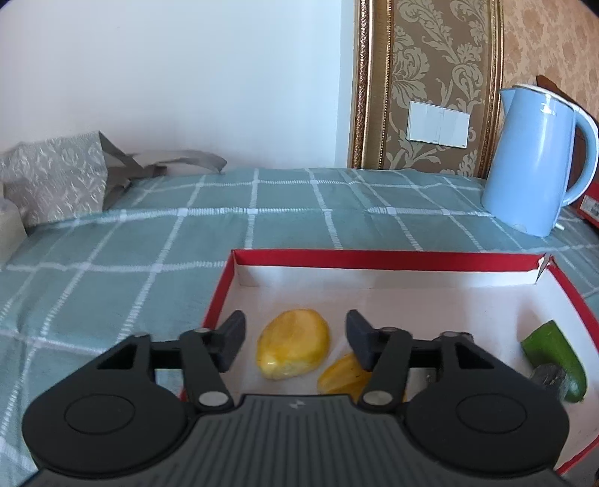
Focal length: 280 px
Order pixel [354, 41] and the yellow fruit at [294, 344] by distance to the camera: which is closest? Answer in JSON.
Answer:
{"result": "yellow fruit at [294, 344]"}
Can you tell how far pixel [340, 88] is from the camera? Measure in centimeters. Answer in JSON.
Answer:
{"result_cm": 53.9}
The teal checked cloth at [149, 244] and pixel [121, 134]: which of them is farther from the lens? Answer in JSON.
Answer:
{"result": "pixel [121, 134]"}
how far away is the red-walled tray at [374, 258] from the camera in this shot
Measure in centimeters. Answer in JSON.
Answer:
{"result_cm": 21.3}
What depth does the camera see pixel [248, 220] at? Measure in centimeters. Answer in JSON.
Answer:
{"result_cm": 32.3}
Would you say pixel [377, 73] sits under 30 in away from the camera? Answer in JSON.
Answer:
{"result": true}
